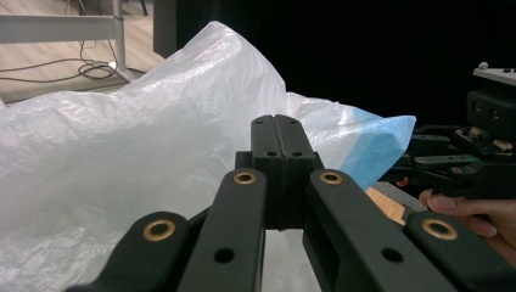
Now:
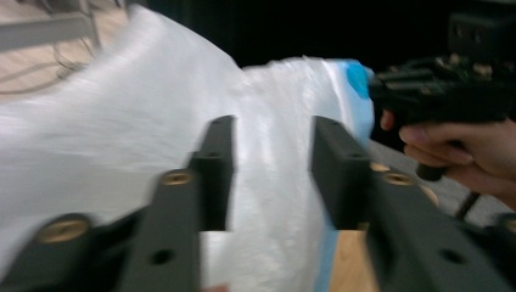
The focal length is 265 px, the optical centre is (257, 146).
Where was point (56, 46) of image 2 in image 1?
[83, 44]
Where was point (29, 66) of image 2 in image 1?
[54, 59]
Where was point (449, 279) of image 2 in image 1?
on the gripper
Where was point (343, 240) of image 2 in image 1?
hidden
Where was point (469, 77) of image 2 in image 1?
moved
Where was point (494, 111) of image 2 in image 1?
out of view
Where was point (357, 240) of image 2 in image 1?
hidden
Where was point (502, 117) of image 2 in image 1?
out of view
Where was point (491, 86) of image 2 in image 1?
moved
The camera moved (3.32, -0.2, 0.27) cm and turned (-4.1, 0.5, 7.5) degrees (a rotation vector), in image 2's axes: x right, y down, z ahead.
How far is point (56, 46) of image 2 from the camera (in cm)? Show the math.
In image 1: (83, 44)
Lens distortion: small
Corrected for the turn = (83, 44) rotated by (4.1, -0.5, -7.5) degrees = (61, 46)
Disparity in x = 61 - 56 = 5 px, too small to triangulate
Depth: about 202.9 cm
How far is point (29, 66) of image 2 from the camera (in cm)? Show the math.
In image 1: (54, 59)
Lens distortion: small
Corrected for the turn = (54, 59) rotated by (4.1, -0.5, -7.5) degrees = (34, 65)
Disparity in x = 34 - 29 = 5 px, too small to triangulate
Depth: about 180.2 cm
